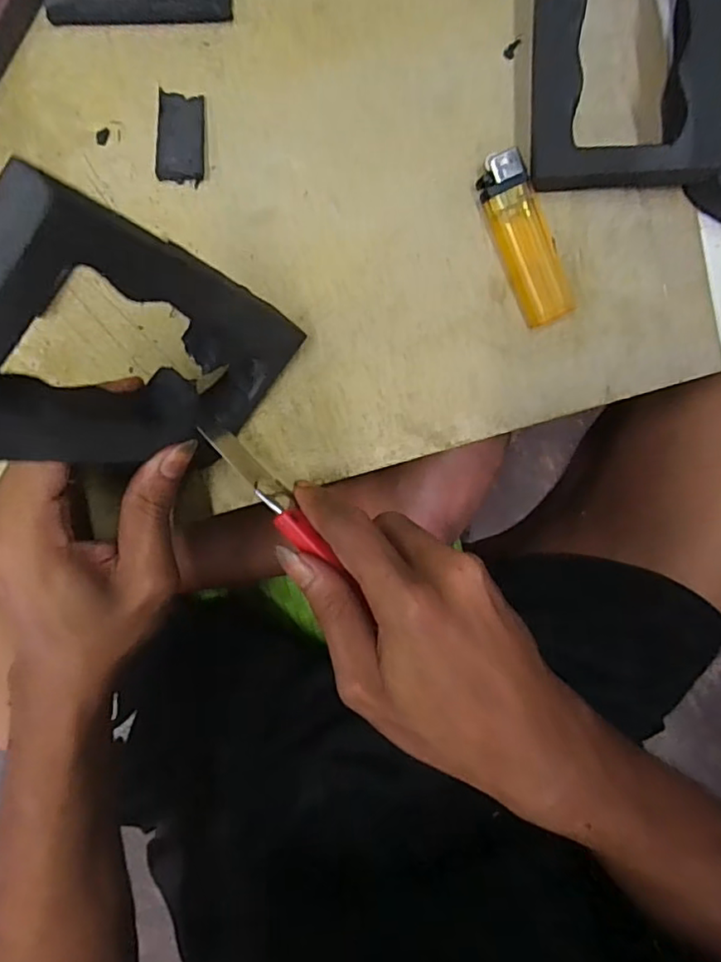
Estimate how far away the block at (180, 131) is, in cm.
27.0
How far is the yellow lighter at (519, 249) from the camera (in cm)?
28.1
